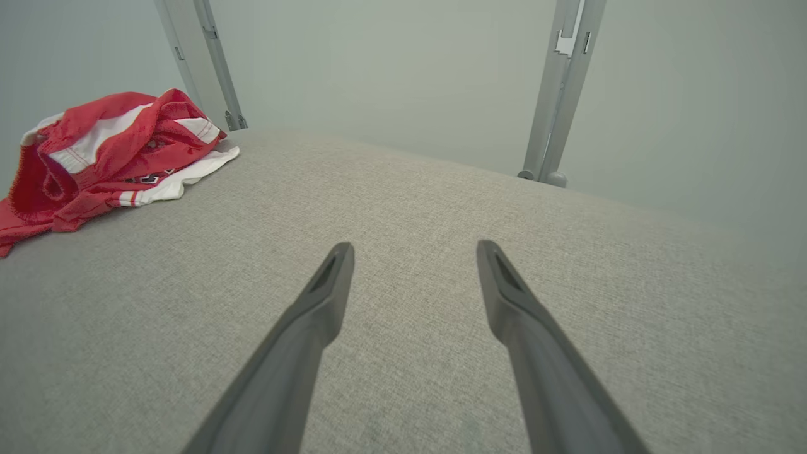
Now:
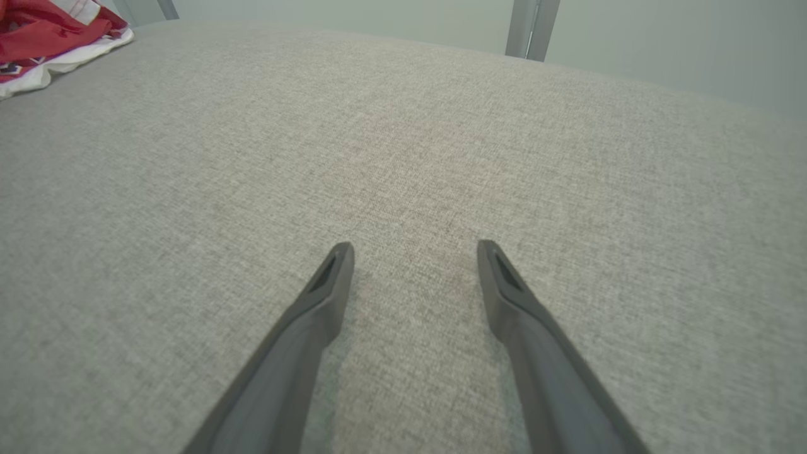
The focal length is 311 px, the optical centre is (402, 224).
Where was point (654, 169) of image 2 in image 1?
[664, 305]
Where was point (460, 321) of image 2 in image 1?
hidden
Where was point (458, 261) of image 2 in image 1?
hidden
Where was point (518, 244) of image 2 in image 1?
hidden
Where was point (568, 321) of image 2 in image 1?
hidden
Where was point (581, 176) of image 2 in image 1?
[613, 311]
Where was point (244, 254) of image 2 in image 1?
[397, 365]
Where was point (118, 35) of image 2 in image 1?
[224, 149]
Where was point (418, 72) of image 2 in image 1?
[478, 208]
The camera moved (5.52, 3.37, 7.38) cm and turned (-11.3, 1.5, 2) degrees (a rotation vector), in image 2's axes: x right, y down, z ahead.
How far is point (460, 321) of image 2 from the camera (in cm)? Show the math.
Match in image 1: hidden, so can't triangulate
Estimated depth ≈ 9.8 cm
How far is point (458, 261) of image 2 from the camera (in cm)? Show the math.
Match in image 1: hidden, so can't triangulate
Estimated depth ≈ 11.3 cm
